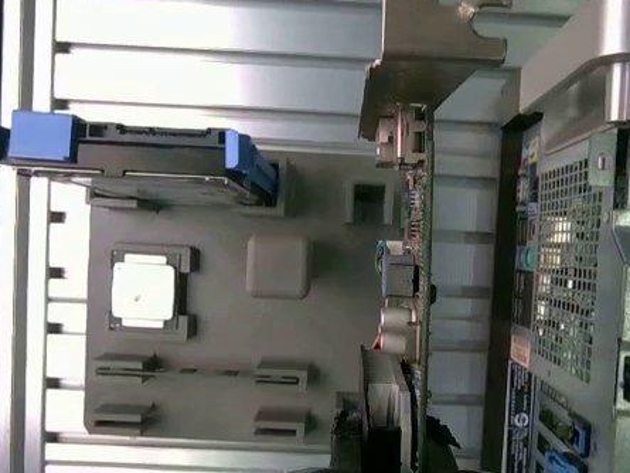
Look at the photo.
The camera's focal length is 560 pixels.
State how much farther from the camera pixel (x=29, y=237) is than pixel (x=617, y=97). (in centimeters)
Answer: 18.3
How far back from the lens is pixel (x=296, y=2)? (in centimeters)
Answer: 41.0
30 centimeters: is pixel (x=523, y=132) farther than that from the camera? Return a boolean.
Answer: true
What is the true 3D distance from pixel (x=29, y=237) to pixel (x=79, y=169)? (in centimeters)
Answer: 19.5
